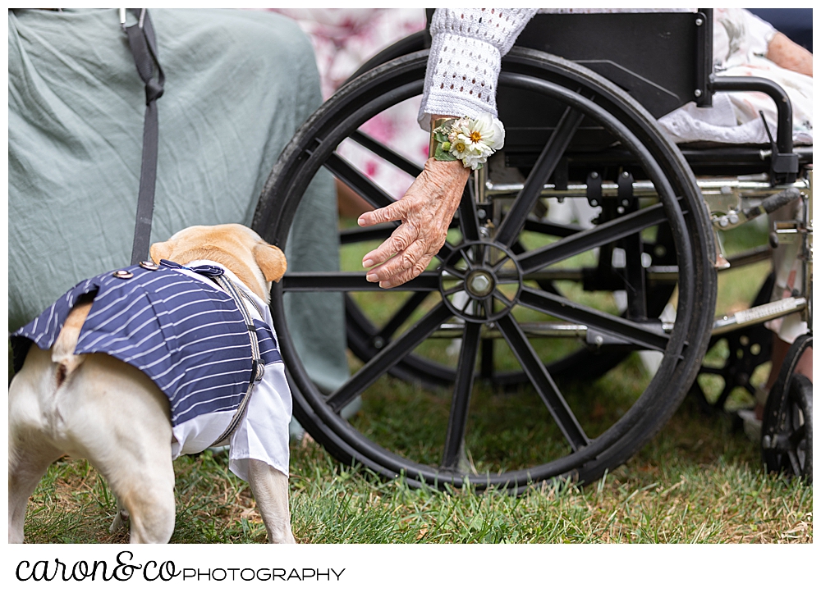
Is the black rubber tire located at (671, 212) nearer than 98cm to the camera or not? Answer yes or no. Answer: no
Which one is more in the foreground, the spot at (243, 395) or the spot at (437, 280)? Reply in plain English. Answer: I'd say the spot at (243, 395).
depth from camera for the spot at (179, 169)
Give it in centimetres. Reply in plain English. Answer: About 155cm.
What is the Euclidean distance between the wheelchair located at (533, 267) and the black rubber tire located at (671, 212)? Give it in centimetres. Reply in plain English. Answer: Somewhere around 19cm.
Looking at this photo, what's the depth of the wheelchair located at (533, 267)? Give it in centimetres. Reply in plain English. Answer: The camera is 147cm from the wheelchair located at (533, 267).
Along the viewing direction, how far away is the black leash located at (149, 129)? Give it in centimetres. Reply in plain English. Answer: Roughly 148cm.
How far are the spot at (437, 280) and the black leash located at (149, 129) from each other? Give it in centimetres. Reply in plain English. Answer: I'd say 43cm.
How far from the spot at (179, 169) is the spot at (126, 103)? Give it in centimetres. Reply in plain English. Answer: ~11cm
